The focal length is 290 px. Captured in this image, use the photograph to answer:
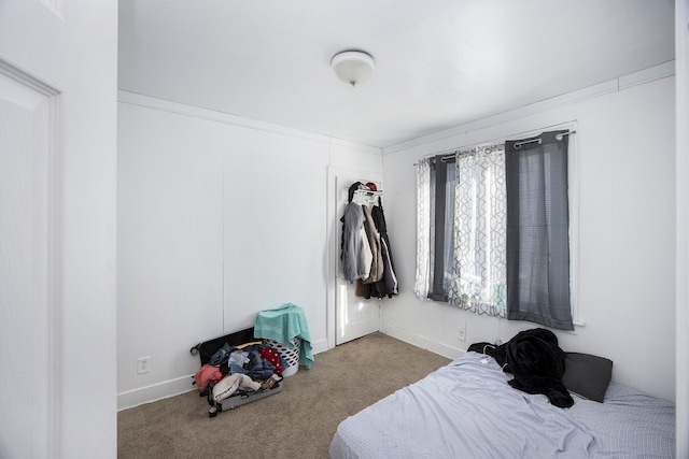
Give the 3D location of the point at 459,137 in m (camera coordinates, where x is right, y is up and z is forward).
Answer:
(1.20, 0.97, 3.03)

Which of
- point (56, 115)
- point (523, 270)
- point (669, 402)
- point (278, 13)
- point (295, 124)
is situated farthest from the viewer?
point (295, 124)

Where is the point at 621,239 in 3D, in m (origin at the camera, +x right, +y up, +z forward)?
(1.96, -0.07, 2.05)

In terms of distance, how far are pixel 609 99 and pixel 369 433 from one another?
108 inches

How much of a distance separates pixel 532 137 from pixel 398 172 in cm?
151

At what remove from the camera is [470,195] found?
2.85 metres

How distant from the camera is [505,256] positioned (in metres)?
2.64

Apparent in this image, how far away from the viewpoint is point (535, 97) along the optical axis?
7.73 ft

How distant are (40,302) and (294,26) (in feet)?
5.37

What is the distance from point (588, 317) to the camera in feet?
7.19

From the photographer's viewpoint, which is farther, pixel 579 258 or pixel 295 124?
pixel 295 124

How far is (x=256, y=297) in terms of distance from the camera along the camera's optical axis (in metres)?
2.83

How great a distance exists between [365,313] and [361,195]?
1.51 metres

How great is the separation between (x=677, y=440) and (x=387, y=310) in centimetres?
331

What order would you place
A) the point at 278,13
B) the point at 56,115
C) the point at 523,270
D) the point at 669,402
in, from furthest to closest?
the point at 523,270 → the point at 669,402 → the point at 278,13 → the point at 56,115

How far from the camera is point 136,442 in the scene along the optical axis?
6.16ft

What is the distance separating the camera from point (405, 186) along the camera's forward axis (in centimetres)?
359

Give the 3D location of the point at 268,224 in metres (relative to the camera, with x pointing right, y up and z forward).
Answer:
(-0.77, 0.05, 2.94)

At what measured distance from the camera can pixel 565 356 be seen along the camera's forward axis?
2123mm

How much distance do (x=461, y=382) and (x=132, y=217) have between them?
272 cm

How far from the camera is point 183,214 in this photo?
2477 millimetres

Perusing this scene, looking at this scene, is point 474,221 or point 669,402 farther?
point 474,221
